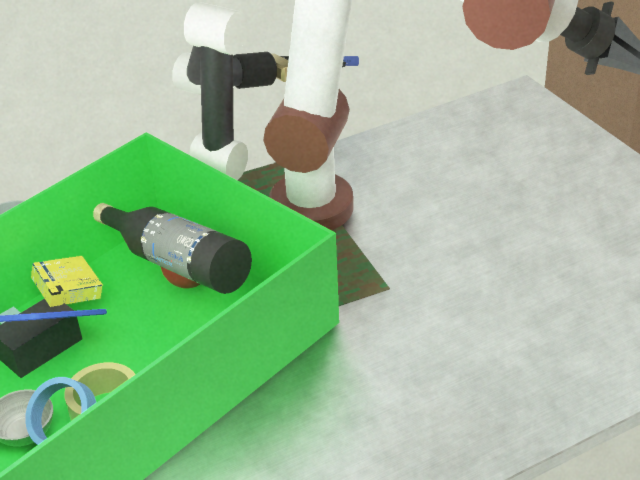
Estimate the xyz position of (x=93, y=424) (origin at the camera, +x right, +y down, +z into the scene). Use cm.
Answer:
(-26.5, 21.6, 128.0)

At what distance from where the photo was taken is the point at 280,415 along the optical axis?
4.850 feet

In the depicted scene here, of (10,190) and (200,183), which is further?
(10,190)

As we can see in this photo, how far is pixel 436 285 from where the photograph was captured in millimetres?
1670

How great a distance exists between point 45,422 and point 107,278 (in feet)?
1.08

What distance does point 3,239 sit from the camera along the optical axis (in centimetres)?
158.3

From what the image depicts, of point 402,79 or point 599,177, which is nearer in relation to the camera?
point 599,177

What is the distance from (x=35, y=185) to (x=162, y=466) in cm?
223.1

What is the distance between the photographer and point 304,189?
1751mm

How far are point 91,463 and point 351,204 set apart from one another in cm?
66.9

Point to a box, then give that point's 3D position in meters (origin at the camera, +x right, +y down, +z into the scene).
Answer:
(66, 281), at (-0.368, 0.060, 1.585)

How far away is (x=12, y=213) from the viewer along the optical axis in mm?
1576

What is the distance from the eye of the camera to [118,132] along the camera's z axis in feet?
12.15

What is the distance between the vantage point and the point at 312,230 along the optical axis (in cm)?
153.0

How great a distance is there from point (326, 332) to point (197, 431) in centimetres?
25.5

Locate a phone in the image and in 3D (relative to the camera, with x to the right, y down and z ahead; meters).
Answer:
[52, 315], at (-0.347, 0.098, 1.418)

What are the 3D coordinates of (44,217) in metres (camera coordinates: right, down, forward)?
(-0.410, -0.033, 1.626)

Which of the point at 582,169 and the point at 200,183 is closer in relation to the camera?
the point at 200,183

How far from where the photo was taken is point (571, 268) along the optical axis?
5.538 feet
